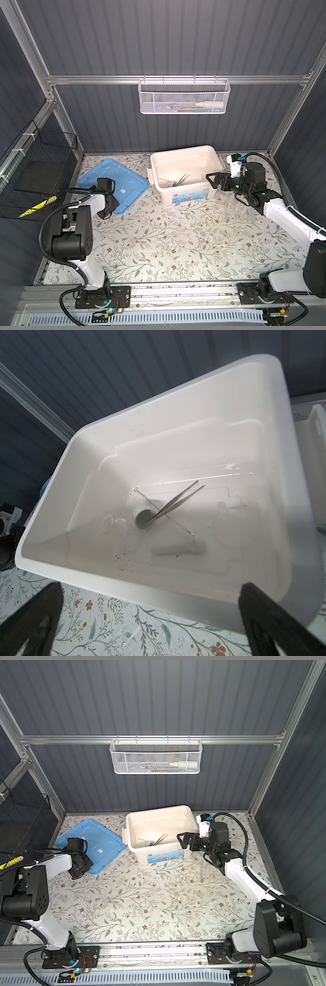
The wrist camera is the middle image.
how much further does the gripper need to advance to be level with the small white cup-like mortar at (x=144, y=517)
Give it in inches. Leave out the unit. 9.0
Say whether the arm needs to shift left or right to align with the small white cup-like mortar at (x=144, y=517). left
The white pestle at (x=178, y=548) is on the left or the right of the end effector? right
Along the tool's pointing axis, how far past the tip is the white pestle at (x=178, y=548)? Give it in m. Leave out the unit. 0.180
